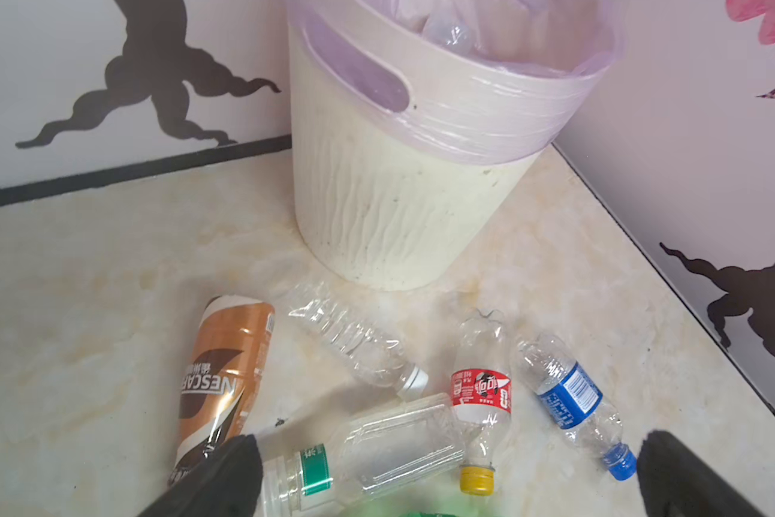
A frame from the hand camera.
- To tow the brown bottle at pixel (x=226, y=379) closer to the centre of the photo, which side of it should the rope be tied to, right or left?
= right
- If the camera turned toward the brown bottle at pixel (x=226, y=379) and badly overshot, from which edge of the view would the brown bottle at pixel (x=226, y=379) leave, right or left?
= right
